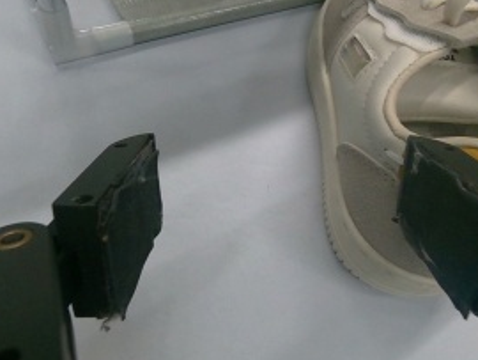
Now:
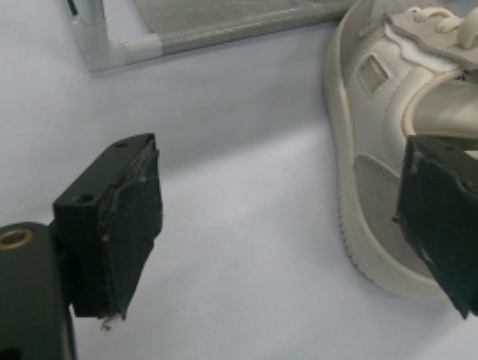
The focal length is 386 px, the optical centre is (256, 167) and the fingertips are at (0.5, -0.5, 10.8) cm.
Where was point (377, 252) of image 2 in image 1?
[362, 248]
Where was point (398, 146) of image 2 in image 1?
[380, 134]
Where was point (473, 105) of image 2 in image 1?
[463, 87]
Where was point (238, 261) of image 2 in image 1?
[221, 259]
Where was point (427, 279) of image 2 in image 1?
[418, 276]
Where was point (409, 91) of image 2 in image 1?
[392, 73]
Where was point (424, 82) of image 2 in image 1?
[408, 63]
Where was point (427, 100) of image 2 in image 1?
[412, 82]
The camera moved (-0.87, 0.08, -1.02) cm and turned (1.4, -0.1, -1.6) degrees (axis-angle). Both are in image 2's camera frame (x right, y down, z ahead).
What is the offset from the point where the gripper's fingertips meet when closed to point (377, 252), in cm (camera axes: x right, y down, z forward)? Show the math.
Same point in image 1: (362, 248)
Lens distortion: small
Corrected for the turn = (362, 248) rotated by (-1.4, 0.1, 1.6) degrees = (361, 261)
Shift in x = 361 - 377 = -16 px
Pixels from centre = 361 - 256 = 105 px
Depth = (focal length * move right - pixels from centre * move ahead) / shift = (386 * (-0.87) - 105 * (-1.02)) / (-16) = (-335.82 - (-107.1)) / (-16) = -228.72 / (-16) = 14.3 cm
Right of the camera = (x - centre x) * depth / focal length = (377 - 256) * 14.3 / 386 = 4.5 cm
Down from the camera = (y - centre y) * depth / focal length = (252 - 167) * 14.3 / 386 = 3.1 cm
Offset = (right, down, depth) - fingertips = (4.5, 3.1, 14.3) - (0.5, -0.5, 10.8) = (4.0, 3.6, 3.5) cm
Between the fingers? no
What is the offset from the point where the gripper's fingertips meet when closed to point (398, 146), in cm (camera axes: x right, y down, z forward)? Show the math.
Same point in image 1: (380, 134)
Lens distortion: small
Corrected for the turn = (380, 134) rotated by (-1.4, 0.1, 1.6) degrees = (381, 147)
Shift in x = 381 - 398 = -17 px
Pixels from centre = 381 - 256 = 125 px
Depth = (focal length * move right - pixels from centre * move ahead) / shift = (386 * (-0.87) - 125 * (-1.02)) / (-17) = (-335.82 - (-127.5)) / (-17) = -208.32 / (-17) = 12.3 cm
Right of the camera = (x - centre x) * depth / focal length = (398 - 256) * 12.3 / 386 = 4.5 cm
Down from the camera = (y - centre y) * depth / focal length = (146 - 167) * 12.3 / 386 = -0.7 cm
Offset = (right, down, depth) - fingertips = (4.5, -0.7, 12.3) - (0.5, -0.5, 10.8) = (4.0, -0.2, 1.5) cm
Between the fingers? maybe
